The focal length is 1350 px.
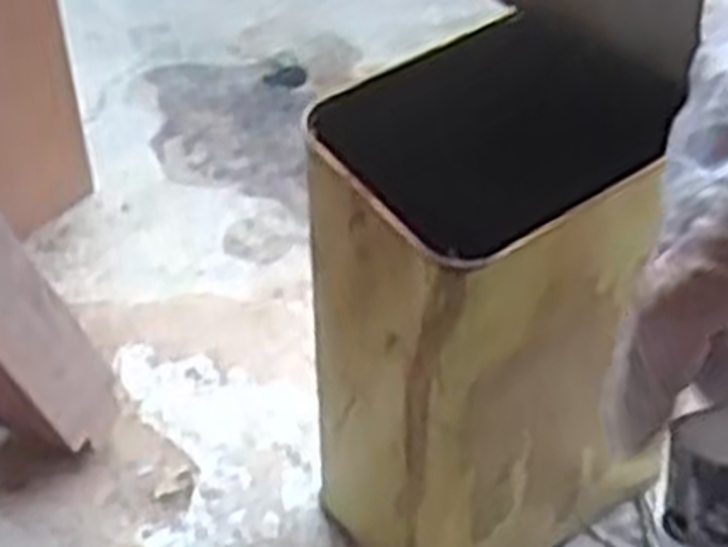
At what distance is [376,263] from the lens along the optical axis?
0.51 m

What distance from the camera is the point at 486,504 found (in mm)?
590

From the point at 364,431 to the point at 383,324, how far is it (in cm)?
7.8

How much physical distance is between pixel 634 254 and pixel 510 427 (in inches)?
3.50

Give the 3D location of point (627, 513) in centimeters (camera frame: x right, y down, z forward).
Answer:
(13.5, 12.3, 68.9)

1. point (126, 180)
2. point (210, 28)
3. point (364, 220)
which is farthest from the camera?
point (210, 28)

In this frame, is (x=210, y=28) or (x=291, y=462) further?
(x=210, y=28)

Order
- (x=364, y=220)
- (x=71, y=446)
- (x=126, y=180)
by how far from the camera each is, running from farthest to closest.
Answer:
(x=126, y=180), (x=71, y=446), (x=364, y=220)

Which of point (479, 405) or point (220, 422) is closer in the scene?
point (479, 405)

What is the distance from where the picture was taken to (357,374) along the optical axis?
557 mm

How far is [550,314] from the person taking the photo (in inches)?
20.23

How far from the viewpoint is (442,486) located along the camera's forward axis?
1.857ft

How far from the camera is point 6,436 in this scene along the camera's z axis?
0.71 m

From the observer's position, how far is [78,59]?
92.5 centimetres

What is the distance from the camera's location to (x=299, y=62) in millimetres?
926

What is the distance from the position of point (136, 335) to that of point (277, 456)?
0.12m

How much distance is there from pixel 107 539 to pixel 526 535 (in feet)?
0.68

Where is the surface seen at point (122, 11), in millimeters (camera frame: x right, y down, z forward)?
(-170, -185, 948)

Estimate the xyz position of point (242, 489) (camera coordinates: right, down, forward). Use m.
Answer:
(-0.063, 0.112, 0.704)

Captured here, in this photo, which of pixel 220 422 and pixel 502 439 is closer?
pixel 502 439

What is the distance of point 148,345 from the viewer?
0.76m

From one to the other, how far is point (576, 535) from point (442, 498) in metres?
0.13

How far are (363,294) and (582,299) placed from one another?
0.283 feet
